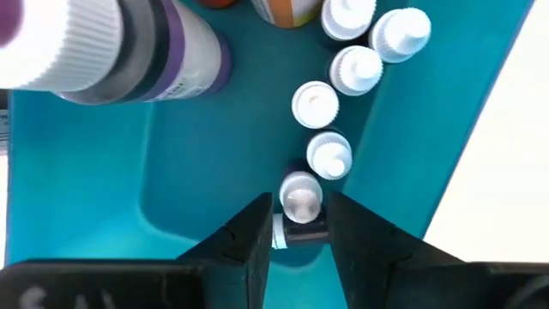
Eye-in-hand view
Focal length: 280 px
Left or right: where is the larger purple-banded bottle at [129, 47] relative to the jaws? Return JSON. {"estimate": "left"}
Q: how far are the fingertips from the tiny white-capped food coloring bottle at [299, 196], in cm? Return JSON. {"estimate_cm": 0.4}
